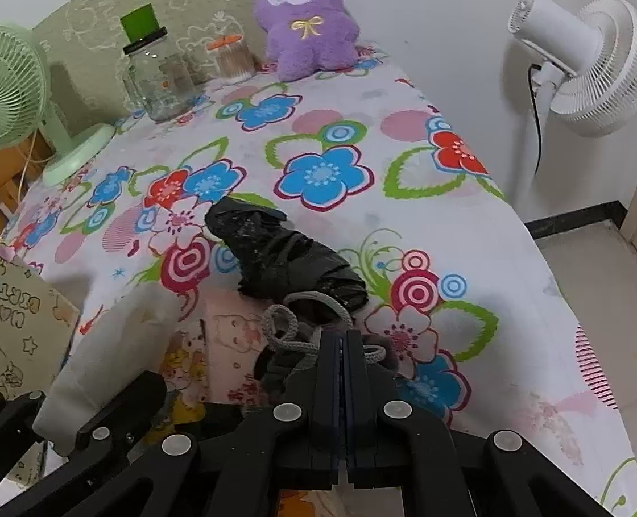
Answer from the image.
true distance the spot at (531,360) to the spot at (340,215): 6.1 in
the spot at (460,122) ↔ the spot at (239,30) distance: 19.4 in
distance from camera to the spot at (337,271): 7.2 in
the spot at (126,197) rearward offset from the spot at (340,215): 4.0 in
